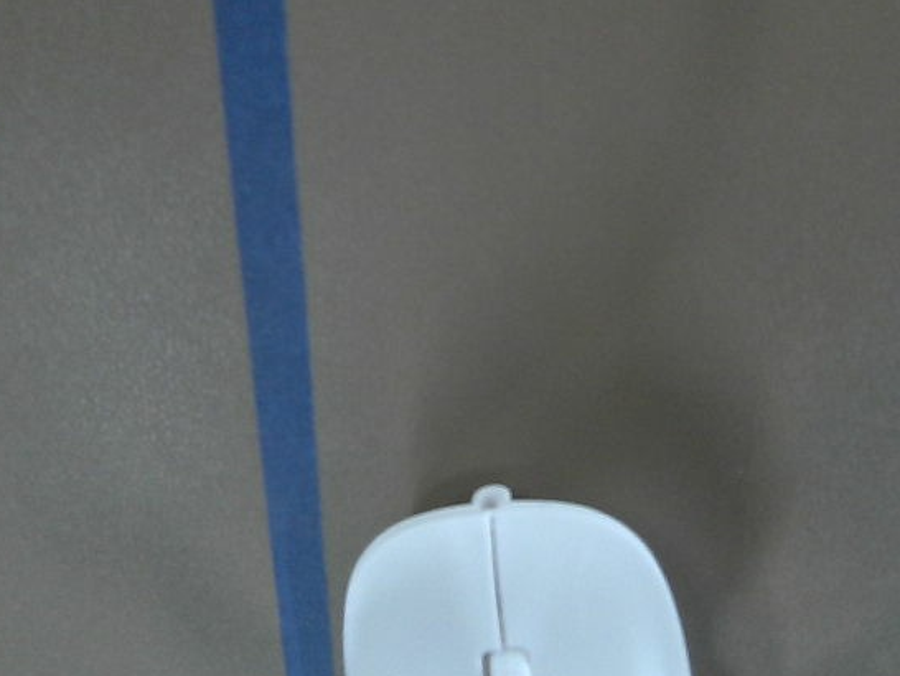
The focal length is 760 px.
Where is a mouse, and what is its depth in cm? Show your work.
Location: (515, 624)
Edges: (345, 616), (678, 616)
Span in the image = 678 - 345 = 333 px
Physical span ≈ 5.6 cm
Depth = focal length · physical span / span in the image = 760 · 5.6 / 333 = 12.8 cm
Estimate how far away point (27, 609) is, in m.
0.162
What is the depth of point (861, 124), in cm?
10.5
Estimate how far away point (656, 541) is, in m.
0.138
